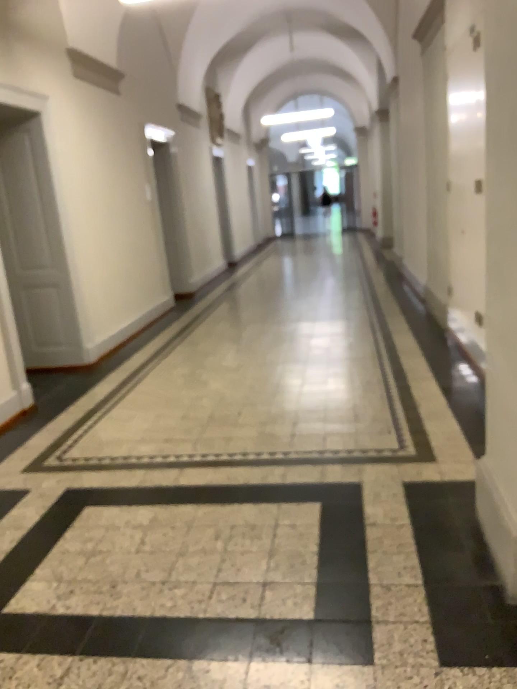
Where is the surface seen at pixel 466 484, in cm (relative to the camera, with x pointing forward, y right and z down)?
(288, 103, 71)

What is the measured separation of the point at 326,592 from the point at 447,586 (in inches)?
17.7

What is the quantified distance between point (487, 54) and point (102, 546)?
8.17ft

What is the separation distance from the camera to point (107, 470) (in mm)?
3391

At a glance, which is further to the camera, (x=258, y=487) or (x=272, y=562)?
(x=258, y=487)

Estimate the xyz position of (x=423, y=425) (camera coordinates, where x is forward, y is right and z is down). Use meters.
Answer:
(3.59, 1.01, 0.51)

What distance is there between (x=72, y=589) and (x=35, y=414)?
92.7 inches

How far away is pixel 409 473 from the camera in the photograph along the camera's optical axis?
9.90 feet

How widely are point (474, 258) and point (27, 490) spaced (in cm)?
334

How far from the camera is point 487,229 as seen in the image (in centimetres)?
202

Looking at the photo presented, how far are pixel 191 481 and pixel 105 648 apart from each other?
47.6 inches

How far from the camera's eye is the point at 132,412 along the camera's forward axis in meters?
4.31

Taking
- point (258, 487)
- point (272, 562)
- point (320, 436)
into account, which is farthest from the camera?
point (320, 436)

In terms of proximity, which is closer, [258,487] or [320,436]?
[258,487]

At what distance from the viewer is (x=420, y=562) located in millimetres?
2307

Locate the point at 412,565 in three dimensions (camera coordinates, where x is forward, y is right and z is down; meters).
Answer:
(2.30, 0.60, 0.88)

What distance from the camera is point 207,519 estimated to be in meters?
2.77

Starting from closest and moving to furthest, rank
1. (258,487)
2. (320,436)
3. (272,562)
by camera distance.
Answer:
(272,562), (258,487), (320,436)

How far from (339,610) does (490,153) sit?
1.70 m

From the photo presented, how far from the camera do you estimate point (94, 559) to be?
2516 millimetres

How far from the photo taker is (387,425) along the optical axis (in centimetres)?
365

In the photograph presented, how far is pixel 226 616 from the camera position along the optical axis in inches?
82.8
